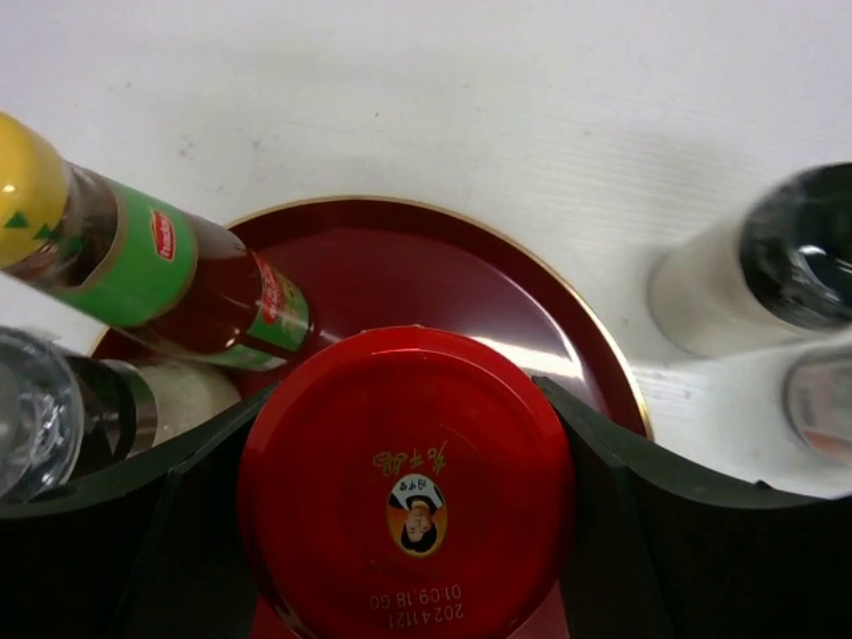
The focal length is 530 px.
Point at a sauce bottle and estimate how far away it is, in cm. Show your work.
Pixel: (152, 269)
Edge pixels: (103, 321), (164, 204)
Size in the image = √((164 − 103)² + (321 − 204)²) = 132 px
Real size ≈ 3.8 cm
Distance from the camera = focal length × real size / size in the image = 530 × 3.8 / 132 = 15.3 cm
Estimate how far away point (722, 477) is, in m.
0.079
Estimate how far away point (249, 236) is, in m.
0.281
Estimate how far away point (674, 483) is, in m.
0.073
